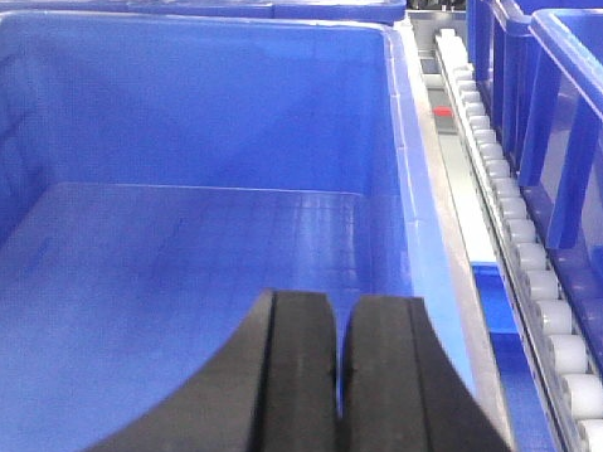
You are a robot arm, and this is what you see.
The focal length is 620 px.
What distance is the spot at (121, 24) from the camera at (inches)? A rough figure will do. 20
How far from the spot at (121, 24) is the spot at (364, 344) (inches)? A rough figure will do. 18
Can you estimate how far the spot at (169, 219) is from the spot at (339, 121) (inches)? A rough figure will do. 7
Need depth of the spot at (169, 219) from the camera. In inches, please. A rough figure will do. 21
The spot at (599, 344) is how far from the camera (inches)? A rough figure will do. 17
How far is the spot at (364, 344) from where the picture was taken (inches)? A rough figure will do. 4
